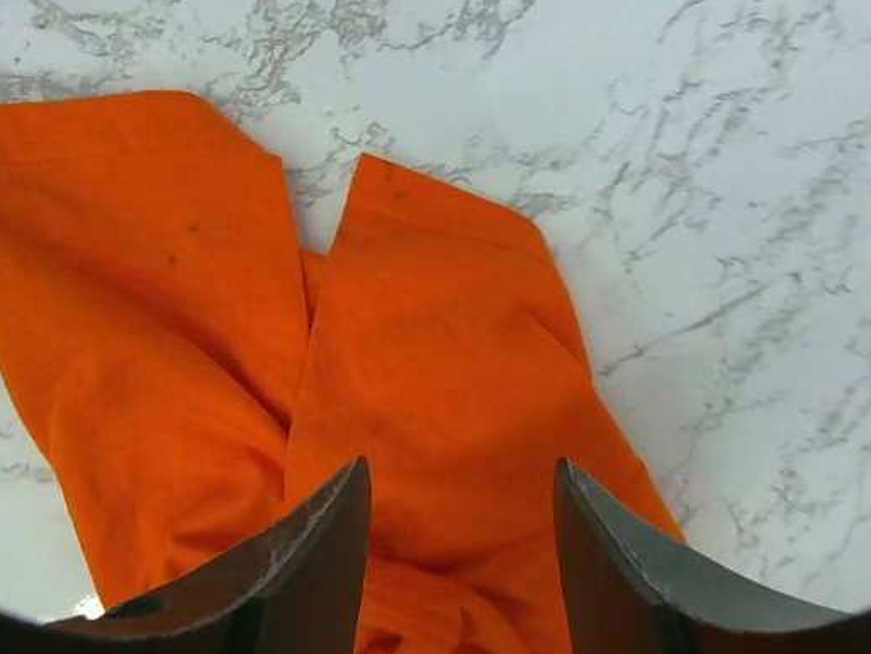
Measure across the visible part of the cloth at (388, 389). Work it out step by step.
Actual span ≈ 19.3 cm
Endpoints: (80, 537), (570, 303)
Apparent span = √((570 − 80)² + (537 − 303)²) = 543 px
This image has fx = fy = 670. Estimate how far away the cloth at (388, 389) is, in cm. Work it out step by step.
Depth = focal length × actual span / apparent span = 670 × 19.3 / 543 = 23.8 cm
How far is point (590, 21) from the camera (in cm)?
26.1
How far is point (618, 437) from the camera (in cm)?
24.1
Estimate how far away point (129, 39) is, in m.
0.236
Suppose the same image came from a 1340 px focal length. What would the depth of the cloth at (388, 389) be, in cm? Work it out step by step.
Depth = focal length × actual span / apparent span = 1340 × 19.3 / 543 = 47.6 cm
